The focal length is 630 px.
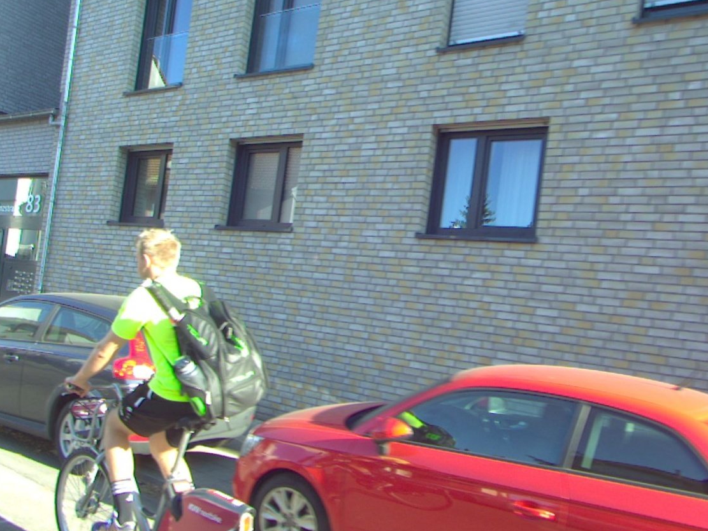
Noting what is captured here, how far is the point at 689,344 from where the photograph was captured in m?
5.60

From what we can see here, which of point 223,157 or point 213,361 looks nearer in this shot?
point 213,361

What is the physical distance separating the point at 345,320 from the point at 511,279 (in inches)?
84.0

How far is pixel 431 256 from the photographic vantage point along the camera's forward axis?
7.19m

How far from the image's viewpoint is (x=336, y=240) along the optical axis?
7.98 metres

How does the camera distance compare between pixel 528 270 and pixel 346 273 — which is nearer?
pixel 528 270

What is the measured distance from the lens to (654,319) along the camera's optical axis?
5.76 m

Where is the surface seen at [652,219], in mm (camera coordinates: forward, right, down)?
(5950, 2830, -417)

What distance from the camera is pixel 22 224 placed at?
12515 mm

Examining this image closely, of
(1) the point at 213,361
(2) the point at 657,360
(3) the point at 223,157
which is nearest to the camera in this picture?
(1) the point at 213,361

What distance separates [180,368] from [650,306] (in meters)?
4.69

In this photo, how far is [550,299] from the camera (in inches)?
250

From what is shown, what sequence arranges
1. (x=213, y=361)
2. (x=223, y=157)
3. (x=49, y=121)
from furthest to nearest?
(x=49, y=121) → (x=223, y=157) → (x=213, y=361)

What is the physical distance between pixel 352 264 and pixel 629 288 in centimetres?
322

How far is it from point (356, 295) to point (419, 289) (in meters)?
0.86

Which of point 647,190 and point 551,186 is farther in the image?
point 551,186

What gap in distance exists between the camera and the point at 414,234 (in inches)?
291

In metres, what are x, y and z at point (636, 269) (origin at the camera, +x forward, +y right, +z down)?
(5.95, 2.70, 0.03)

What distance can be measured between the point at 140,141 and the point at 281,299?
13.4ft

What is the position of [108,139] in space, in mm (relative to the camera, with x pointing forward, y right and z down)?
(11037, -4171, -2050)

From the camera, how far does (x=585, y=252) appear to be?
6251 mm

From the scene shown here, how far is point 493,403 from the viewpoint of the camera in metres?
3.47

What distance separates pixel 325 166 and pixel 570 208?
325cm
